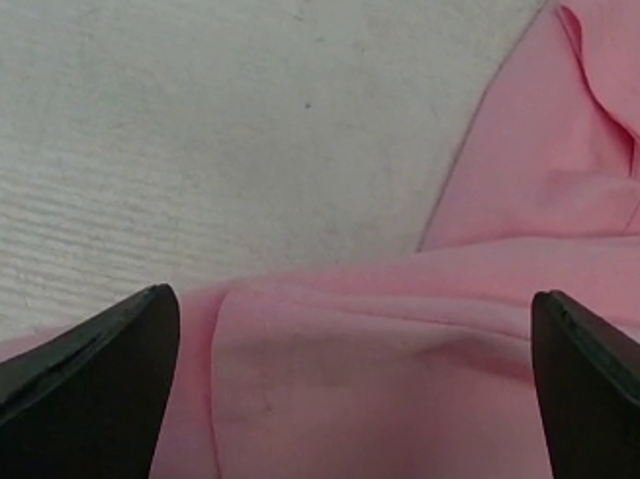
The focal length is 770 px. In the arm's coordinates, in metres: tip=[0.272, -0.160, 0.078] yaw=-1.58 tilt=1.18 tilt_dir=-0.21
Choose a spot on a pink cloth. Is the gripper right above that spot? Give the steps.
Pink cloth: at (374, 448)
Spot straight below the gripper: (307, 317)
Gap right in the picture ≈ 0.021 m
Gap up in the picture ≈ -0.030 m
Picture right, in the arm's axes = (cos(yaw), sin(yaw)) = (cos(-1.58), sin(-1.58)) = (-0.009, -1.000)
Picture up, in the arm's axes = (-sin(yaw), cos(yaw)) = (1.000, -0.009)
Move = gap right * picture right + gap up * picture up = 0.021 * (-0.009, -1.000) + (-0.030) * (1.000, -0.009) = (-0.030, -0.021) m
Goal = tip + move = (0.272, -0.160) + (-0.030, -0.021) = (0.242, -0.181) m
Length of the move = sqrt((-0.030)^2 + (-0.021)^2) = 0.037 m
Lined up (within 0.02 m)? 0.037 >= 0.02, so no
